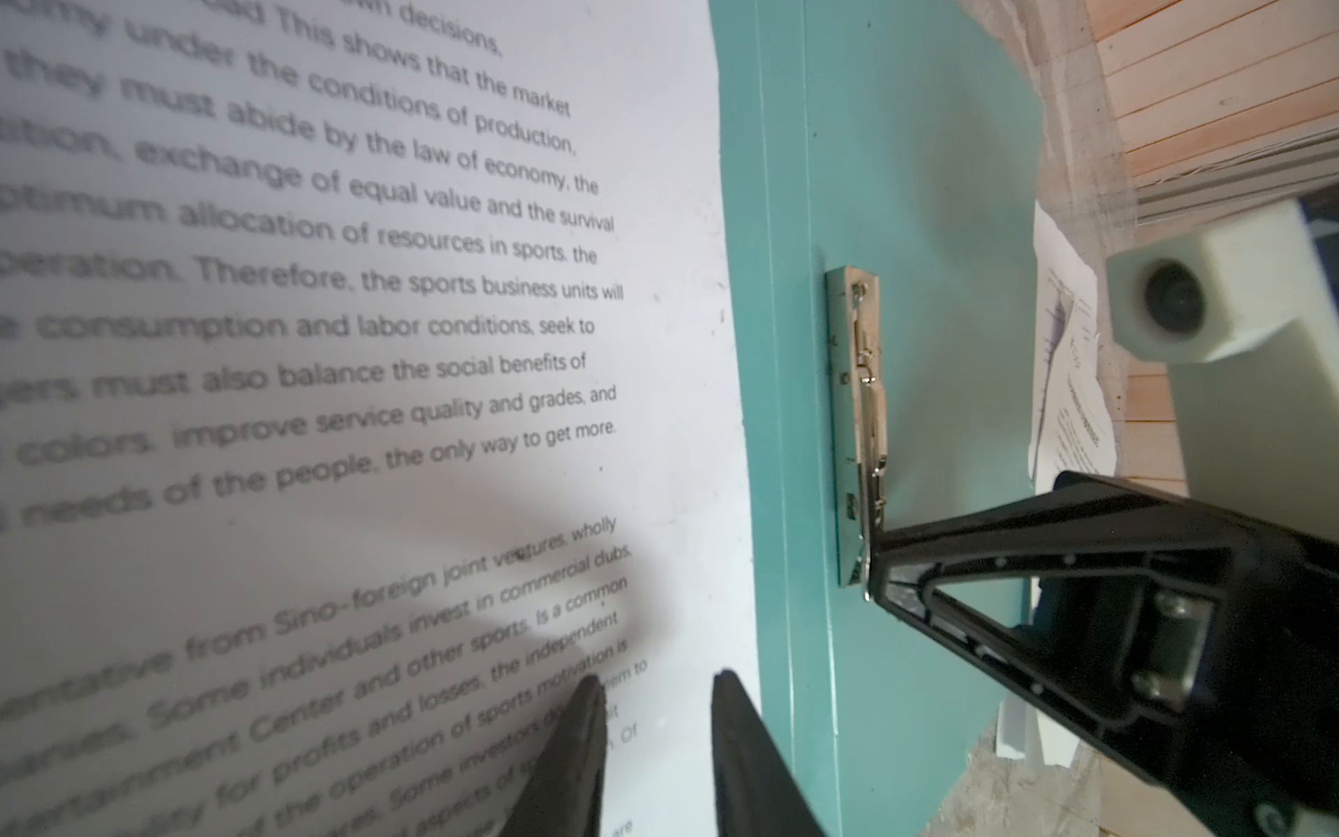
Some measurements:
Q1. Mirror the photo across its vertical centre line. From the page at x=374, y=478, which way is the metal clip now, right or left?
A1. left

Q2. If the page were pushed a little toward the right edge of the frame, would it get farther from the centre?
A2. no

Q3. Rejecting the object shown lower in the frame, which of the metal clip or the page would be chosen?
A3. the metal clip

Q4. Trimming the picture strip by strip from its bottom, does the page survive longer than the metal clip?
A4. no

